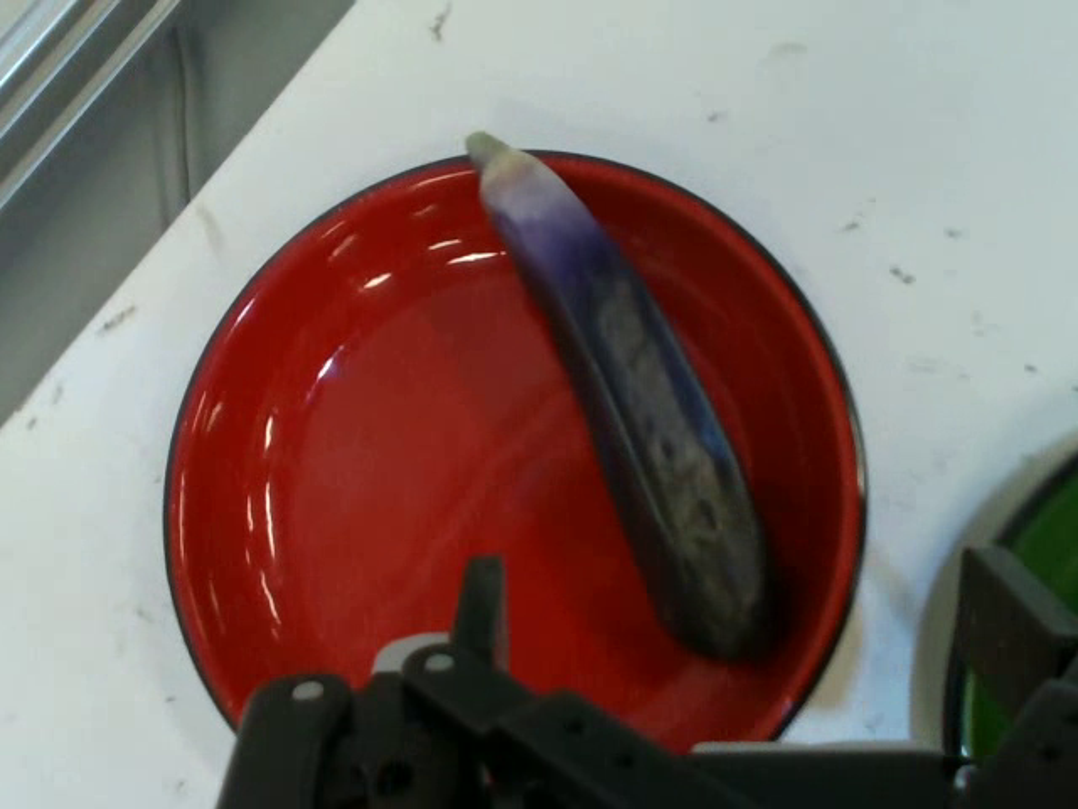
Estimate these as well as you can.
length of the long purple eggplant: 18 centimetres
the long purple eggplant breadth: 4 centimetres
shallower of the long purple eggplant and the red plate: the long purple eggplant
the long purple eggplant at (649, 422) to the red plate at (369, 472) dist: 12 centimetres
